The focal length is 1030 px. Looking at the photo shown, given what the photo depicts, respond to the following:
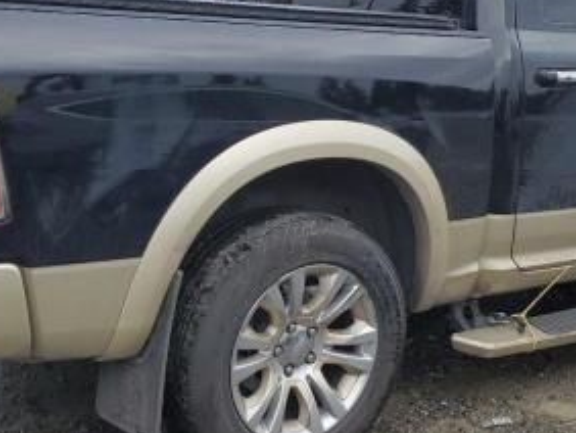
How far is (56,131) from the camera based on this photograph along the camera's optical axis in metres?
2.68

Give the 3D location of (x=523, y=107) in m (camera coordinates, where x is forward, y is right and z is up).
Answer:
(3.63, 0.84, 0.39)

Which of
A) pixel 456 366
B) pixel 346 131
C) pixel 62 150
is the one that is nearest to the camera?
pixel 62 150

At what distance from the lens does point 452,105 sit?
3453 millimetres

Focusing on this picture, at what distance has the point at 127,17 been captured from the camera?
2812 mm

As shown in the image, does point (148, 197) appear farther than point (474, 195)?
No

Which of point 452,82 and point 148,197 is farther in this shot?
point 452,82

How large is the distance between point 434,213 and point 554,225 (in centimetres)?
63

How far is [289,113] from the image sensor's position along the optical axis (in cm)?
309

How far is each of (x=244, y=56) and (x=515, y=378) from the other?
202 cm

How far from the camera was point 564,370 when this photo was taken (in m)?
4.35

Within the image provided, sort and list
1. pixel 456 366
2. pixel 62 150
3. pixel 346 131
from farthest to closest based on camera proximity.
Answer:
pixel 456 366
pixel 346 131
pixel 62 150

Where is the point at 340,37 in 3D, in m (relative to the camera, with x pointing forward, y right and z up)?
(3.22, 0.16, 0.56)

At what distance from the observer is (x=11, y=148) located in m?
2.63

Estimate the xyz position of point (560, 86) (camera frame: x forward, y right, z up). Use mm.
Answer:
(3704, 990, 471)

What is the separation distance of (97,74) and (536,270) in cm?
191

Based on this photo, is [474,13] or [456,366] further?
[456,366]

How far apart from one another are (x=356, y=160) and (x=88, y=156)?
36.0 inches

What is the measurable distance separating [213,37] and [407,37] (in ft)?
2.47

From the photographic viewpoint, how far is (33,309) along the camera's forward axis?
2757 millimetres

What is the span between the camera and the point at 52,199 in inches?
107

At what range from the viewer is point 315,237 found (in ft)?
10.4

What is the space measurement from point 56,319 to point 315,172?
0.99m
